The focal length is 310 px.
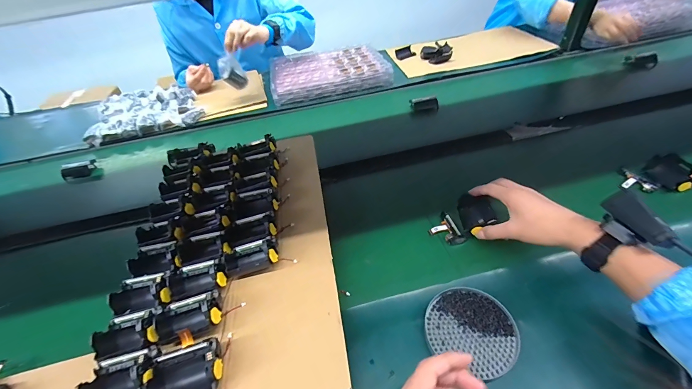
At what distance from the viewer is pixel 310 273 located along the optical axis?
0.443 metres

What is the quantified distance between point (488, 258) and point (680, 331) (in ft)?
0.694

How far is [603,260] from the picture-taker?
36.0 centimetres

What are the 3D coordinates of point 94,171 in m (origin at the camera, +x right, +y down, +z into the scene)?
(-0.628, -0.056, 0.763)

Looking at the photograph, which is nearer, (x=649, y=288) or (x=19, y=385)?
(x=649, y=288)

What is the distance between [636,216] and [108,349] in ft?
2.091

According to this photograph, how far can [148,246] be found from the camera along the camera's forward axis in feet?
1.549

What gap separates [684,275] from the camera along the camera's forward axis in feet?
1.018

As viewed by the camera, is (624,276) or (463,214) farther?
(463,214)

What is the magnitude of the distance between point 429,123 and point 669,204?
522 mm

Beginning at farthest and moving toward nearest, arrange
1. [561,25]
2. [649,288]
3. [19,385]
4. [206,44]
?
1. [206,44]
2. [561,25]
3. [19,385]
4. [649,288]

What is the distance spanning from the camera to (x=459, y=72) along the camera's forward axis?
98.9cm

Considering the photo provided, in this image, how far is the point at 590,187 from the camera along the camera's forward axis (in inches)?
23.11

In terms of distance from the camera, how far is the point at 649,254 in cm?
33.3

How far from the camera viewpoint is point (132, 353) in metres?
0.358

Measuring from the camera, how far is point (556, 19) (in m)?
1.008

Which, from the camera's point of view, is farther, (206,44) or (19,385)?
(206,44)

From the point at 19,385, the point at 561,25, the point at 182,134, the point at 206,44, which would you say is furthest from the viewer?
the point at 206,44

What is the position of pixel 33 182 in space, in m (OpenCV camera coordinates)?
(-0.801, -0.031, 0.784)

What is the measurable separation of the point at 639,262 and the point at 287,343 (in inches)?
16.24

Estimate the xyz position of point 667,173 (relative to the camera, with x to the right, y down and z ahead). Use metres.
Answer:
(0.585, -0.039, 0.557)

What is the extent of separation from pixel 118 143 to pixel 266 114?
414 mm

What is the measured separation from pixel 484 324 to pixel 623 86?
1.006 metres
